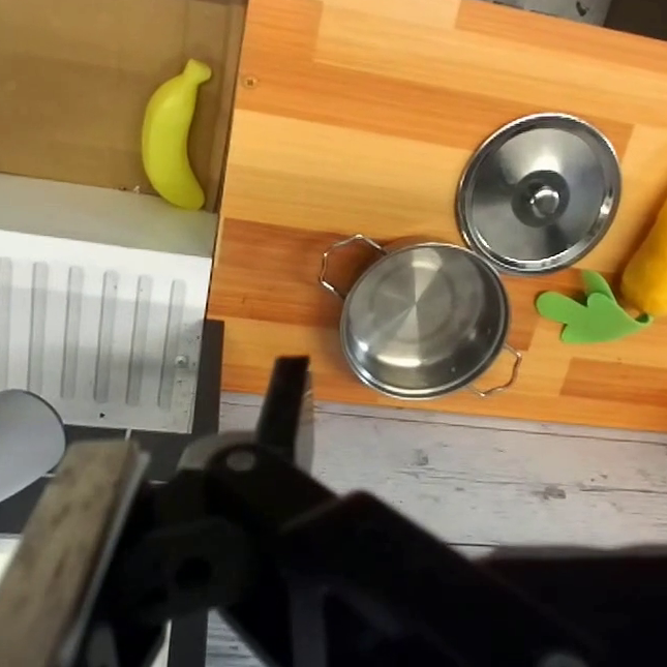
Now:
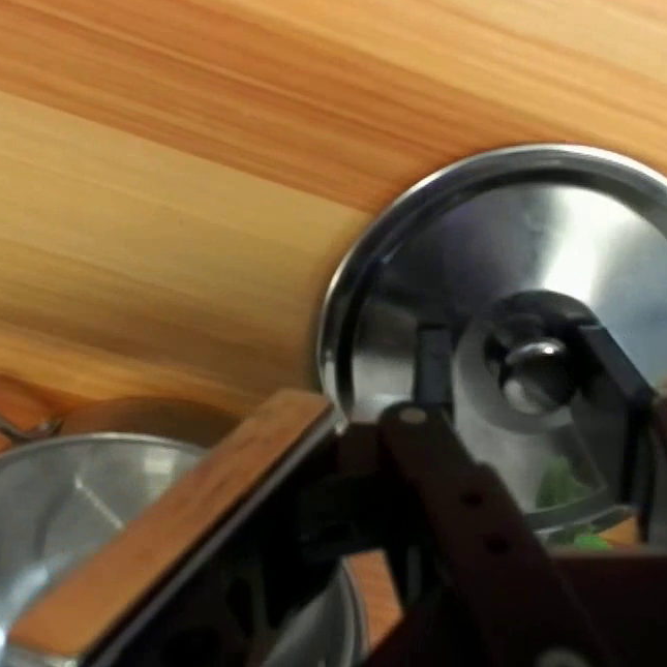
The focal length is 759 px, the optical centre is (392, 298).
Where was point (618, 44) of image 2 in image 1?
[574, 76]
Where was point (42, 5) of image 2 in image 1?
[371, 95]
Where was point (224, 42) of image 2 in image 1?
[434, 98]
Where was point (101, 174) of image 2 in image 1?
[392, 152]
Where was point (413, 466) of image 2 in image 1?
on the gripper
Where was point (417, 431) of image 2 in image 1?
on the gripper
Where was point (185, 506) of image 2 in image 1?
on the gripper
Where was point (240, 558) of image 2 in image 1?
on the gripper
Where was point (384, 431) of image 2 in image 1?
on the gripper
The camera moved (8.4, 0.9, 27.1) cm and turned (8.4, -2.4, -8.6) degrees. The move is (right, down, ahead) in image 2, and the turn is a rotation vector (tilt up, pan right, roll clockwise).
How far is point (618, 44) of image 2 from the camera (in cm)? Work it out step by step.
Same point in image 1: (574, 76)
Lens distortion: small
Corrected for the turn = (574, 76) rotated by (-8.4, 2.4, 8.6) degrees = (625, 222)
Shift in y = 222 - 44 = 178 px
Pixels from centre = 222 - 298 = -76 px
Depth = (focal length * move down - pixels from centre * move ahead) / shift = (759 * 0.9 - (-76) * 27.1) / 178 = (683.1 - (-2059.6)) / 178 = 2742.7 / 178 = 15.4 cm
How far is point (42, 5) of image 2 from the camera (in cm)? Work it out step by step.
Same point in image 1: (371, 95)
Lens distortion: small
Corrected for the turn = (371, 95) rotated by (-8.4, 2.4, 8.6) degrees = (424, 212)
Shift in x = 424 - 42 = 382 px
Pixels from centre = 424 - 392 = 32 px
Depth = (focal length * move right - pixels from centre * move ahead) / shift = (759 * 8.4 - 32 * 27.1) / 382 = (6375.6 - 867.2) / 382 = 5508.4 / 382 = 14.4 cm
